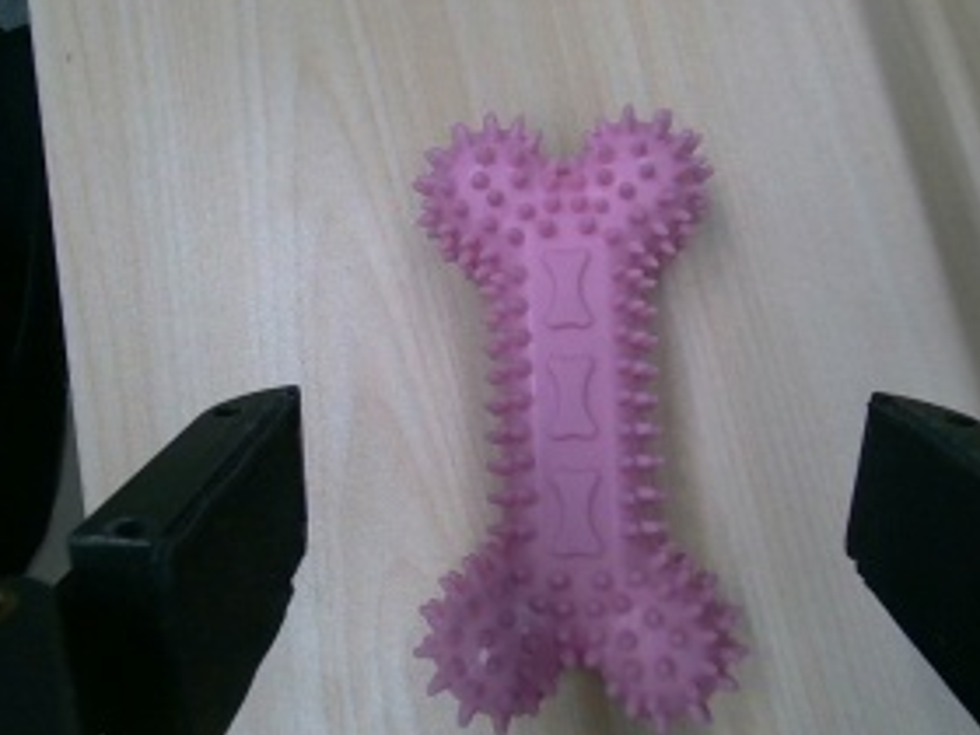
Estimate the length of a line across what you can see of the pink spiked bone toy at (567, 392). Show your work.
Real size ≈ 9.4 cm
Edges: (556, 162), (581, 662)
Size in pixels = √((581 − 556)² + (662 − 162)²) = 501 px
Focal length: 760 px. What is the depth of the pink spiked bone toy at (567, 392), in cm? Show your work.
Depth = focal length × real size ÷ size in pixels = 760 × 9.4 ÷ 501 = 14.3 cm
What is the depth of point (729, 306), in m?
0.17
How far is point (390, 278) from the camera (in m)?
0.17
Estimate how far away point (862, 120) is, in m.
0.17
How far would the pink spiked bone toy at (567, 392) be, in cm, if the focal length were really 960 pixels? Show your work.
Depth = focal length × real size ÷ size in pixels = 960 × 9.4 ÷ 501 = 18.0 cm
